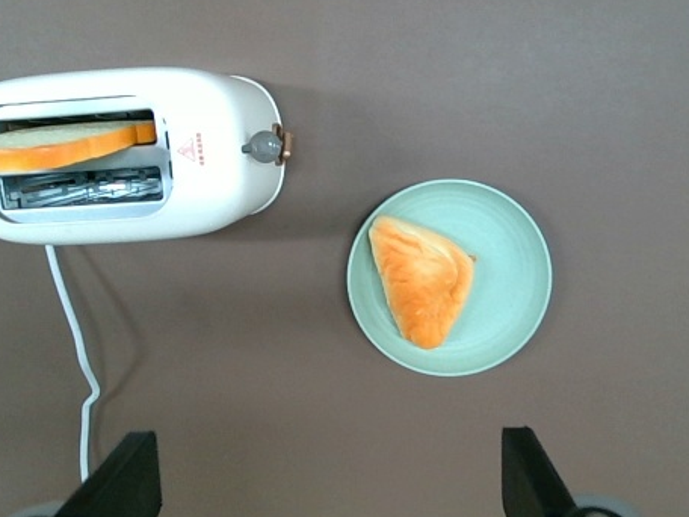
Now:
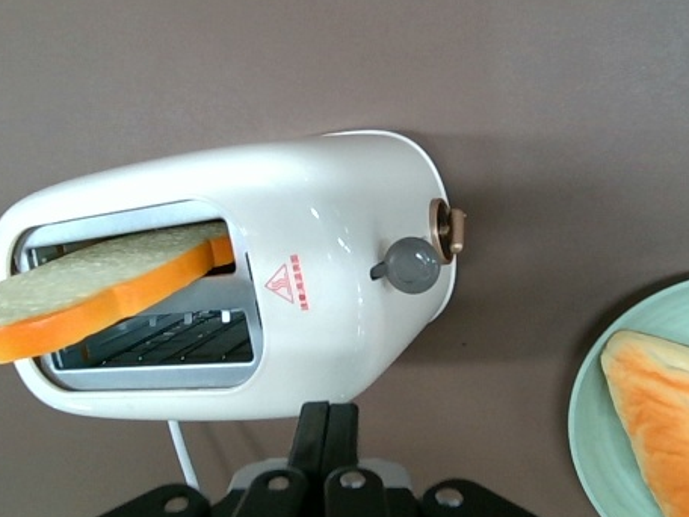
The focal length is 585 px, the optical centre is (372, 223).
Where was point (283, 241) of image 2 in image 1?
[192, 123]
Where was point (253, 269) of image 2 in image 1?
[169, 141]
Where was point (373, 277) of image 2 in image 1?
[243, 151]
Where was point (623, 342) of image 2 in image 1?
[381, 219]
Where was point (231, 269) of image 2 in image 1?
[153, 142]
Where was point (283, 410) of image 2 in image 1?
[180, 231]
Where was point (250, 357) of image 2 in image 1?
[160, 197]
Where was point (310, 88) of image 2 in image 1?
[189, 41]
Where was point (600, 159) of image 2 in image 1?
[376, 111]
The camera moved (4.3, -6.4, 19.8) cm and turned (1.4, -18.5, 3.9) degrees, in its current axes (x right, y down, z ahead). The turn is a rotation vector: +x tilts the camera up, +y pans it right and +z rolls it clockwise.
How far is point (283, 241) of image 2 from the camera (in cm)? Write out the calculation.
Match in image 1: (192, 123)
Lens distortion: small
Without the rotation = (192, 123) rotated by (-1.4, 18.5, -3.9) degrees = (381, 148)
Disparity in x = 381 - 283 = 98 px
Pixels from centre = 381 - 372 = 9 px
Depth = (focal length * move right - pixels from centre * move ahead) / disparity = (585 * 4.3 - 9 * 19.8) / 98 = (2515.5 - 178.2) / 98 = 2337.3 / 98 = 23.9 cm
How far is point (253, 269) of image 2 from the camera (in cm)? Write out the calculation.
Match in image 1: (169, 141)
Lens distortion: small
Without the rotation = (169, 141) rotated by (-1.4, 18.5, -3.9) degrees = (361, 167)
Disparity in x = 361 - 253 = 108 px
Pixels from centre = 361 - 372 = -11 px
Depth = (focal length * move right - pixels from centre * move ahead) / disparity = (585 * 4.3 - (-11) * 19.8) / 108 = (2515.5 - (-217.8)) / 108 = 2733.3 / 108 = 25.3 cm
